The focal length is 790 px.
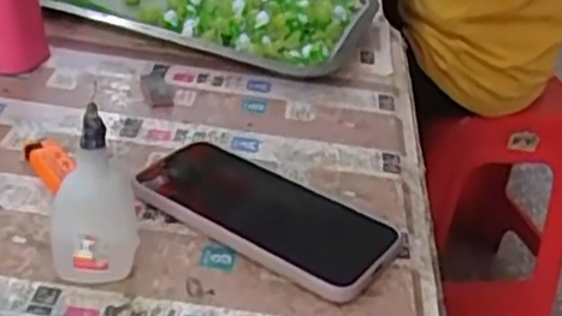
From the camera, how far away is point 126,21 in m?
0.715

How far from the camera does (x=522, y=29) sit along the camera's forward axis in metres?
1.207

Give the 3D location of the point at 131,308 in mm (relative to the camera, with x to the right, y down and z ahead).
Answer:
(-79, 80, 418)

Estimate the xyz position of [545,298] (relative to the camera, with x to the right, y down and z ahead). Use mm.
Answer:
(522, 277, 1595)

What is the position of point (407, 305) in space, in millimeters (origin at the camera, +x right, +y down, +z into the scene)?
(70, 82, 446)

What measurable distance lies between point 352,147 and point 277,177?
0.082m

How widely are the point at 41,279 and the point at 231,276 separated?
106mm

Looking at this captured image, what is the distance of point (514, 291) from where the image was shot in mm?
1532

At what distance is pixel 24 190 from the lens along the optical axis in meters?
0.502

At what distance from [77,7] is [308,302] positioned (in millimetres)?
405

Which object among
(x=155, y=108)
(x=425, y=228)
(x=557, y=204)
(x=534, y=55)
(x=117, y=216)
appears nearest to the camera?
(x=117, y=216)

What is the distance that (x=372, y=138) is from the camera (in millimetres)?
608

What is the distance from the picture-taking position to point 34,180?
0.513 metres

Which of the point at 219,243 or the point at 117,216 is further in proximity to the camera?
the point at 219,243

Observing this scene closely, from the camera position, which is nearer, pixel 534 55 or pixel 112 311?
pixel 112 311

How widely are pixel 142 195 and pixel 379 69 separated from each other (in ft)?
0.989

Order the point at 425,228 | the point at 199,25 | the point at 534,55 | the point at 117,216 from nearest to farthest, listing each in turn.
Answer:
the point at 117,216
the point at 425,228
the point at 199,25
the point at 534,55

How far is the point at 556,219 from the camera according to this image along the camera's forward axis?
148.1cm

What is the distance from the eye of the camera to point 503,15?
1.186 metres

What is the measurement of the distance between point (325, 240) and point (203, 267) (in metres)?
0.073

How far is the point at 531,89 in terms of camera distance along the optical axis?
4.342 feet

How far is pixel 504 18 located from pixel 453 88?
0.152m
